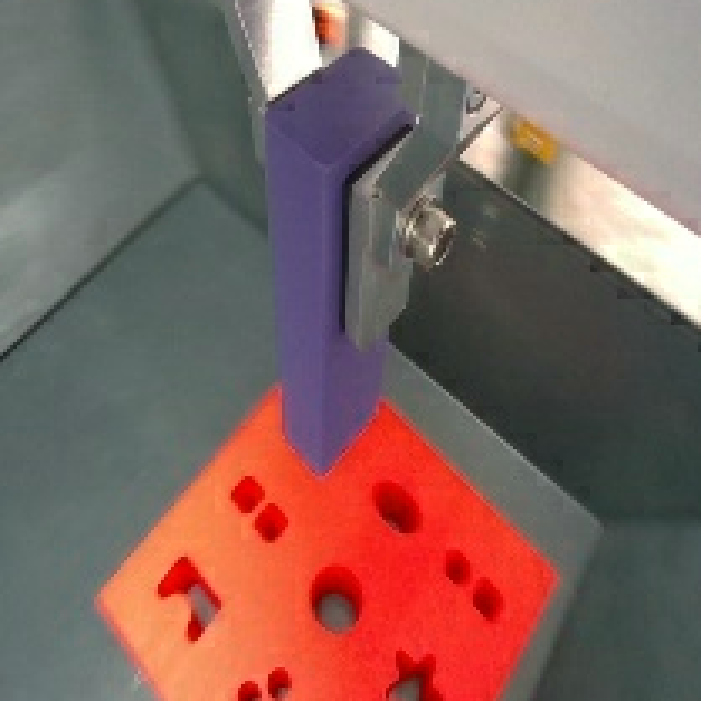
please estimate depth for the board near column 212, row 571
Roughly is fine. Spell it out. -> Fourteen inches
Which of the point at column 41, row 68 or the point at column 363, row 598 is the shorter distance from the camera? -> The point at column 363, row 598
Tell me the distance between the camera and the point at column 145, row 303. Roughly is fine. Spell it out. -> Twenty inches
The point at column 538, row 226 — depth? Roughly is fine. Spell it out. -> Sixteen inches
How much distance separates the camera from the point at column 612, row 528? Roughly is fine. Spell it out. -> Seventeen inches
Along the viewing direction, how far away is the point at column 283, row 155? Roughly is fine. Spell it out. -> Nine inches
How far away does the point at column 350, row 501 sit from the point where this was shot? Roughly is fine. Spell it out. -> Fifteen inches
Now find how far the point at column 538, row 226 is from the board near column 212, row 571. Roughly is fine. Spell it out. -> Twelve inches
